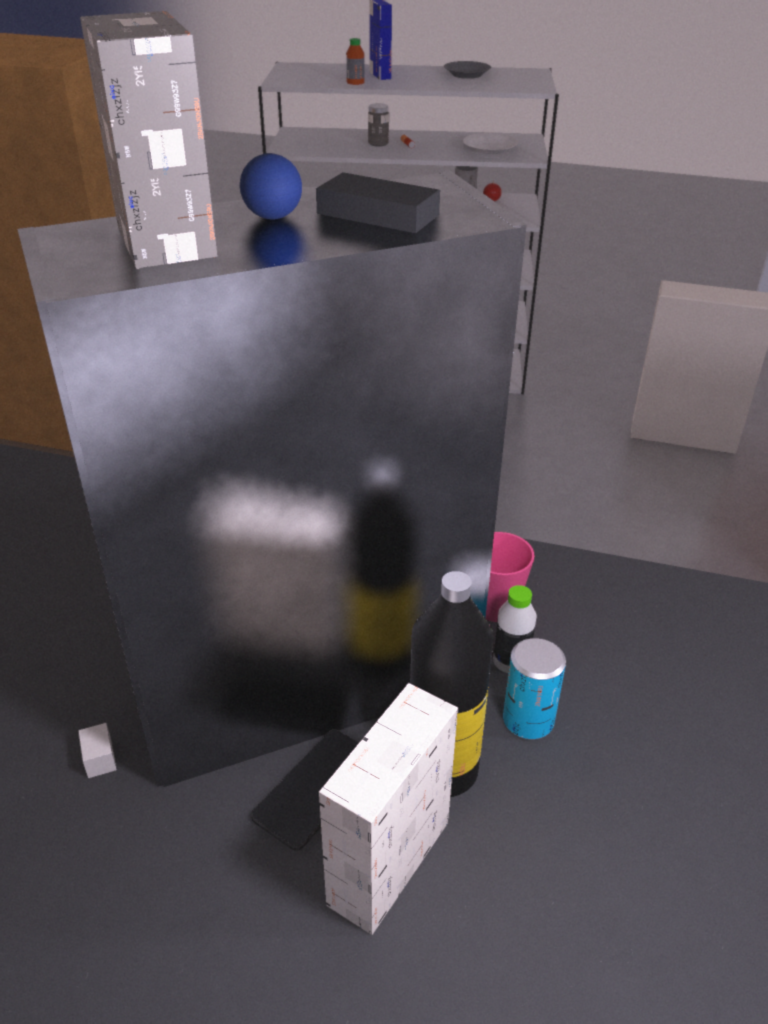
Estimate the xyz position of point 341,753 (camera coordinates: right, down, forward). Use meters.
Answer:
(-0.053, 0.299, 1.131)

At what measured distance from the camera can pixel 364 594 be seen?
1039 millimetres

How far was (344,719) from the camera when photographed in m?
1.16

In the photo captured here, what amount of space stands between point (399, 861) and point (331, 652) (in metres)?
0.25

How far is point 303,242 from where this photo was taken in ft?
2.64

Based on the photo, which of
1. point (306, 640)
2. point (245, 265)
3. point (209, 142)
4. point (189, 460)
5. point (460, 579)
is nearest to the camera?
point (245, 265)

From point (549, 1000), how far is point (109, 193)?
7.091 feet

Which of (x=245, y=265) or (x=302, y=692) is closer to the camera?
(x=245, y=265)

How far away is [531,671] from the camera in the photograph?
42.79 inches

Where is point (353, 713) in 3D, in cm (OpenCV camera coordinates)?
(-3.9, 25.6, 115.9)

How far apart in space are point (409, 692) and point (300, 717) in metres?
0.23

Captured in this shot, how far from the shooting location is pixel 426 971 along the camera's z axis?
0.93m

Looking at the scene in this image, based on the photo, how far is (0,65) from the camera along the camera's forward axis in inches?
84.22

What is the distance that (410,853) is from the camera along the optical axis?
97.5 centimetres

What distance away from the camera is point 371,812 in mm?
839

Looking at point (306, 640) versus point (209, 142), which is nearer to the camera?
point (306, 640)

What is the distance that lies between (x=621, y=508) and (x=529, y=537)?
0.31 m

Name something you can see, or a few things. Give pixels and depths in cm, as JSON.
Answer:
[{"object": "phone", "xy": [300, 792], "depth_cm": 108.7}, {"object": "box", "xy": [378, 202], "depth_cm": 82.1}]
